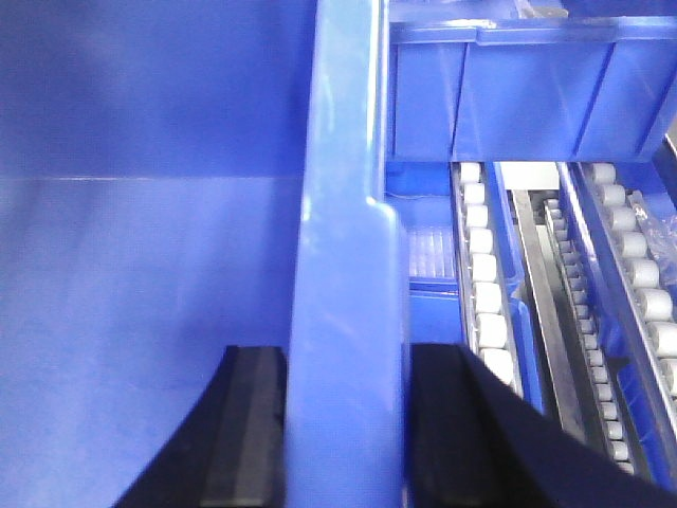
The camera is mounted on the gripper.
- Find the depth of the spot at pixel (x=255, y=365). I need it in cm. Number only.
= 10.1
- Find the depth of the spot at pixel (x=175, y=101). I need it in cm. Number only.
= 26.6
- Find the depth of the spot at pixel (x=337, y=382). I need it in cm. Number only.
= 9.3
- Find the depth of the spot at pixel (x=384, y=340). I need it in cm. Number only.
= 9.4
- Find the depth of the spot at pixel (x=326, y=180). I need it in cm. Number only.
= 11.3
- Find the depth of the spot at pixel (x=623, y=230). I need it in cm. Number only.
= 54.9
